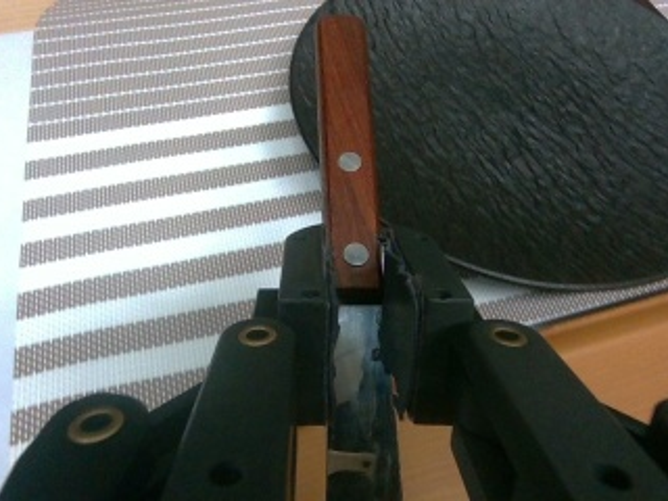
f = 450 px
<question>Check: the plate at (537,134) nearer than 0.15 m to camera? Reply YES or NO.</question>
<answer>NO</answer>
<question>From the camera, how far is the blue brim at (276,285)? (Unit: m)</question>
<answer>I'd need a view that shows the blue brim, and this one doesn't.</answer>
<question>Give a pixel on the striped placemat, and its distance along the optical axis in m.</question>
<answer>(153,178), 0.201 m</answer>
